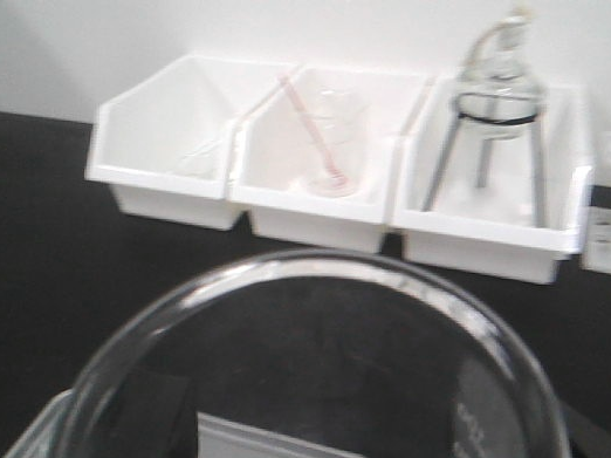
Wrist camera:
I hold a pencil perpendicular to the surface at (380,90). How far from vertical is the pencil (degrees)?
76
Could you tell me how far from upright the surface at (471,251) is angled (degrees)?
9
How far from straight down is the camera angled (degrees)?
56
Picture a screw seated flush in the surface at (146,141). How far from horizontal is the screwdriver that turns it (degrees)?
14
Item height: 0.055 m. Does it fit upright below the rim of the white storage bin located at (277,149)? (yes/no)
yes
